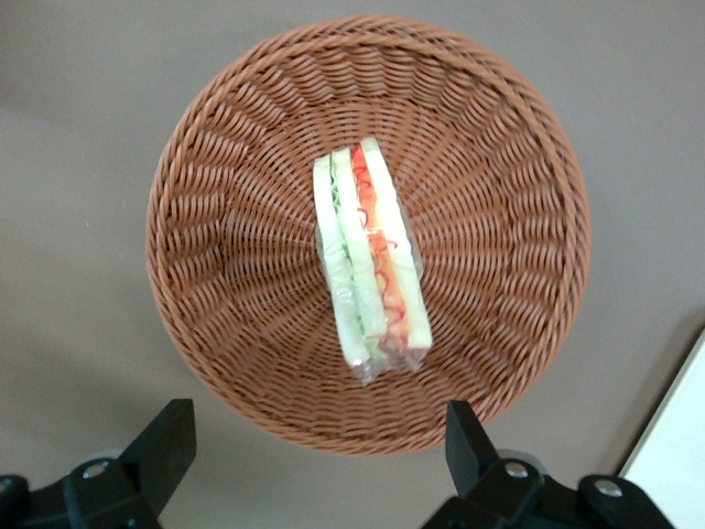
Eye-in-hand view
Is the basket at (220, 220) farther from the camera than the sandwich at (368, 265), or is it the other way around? The basket, I'd say.
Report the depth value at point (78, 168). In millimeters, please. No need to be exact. Point (78, 168) sits about 326 mm away.
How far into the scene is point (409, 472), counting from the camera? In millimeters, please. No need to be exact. Maybe 374 mm.
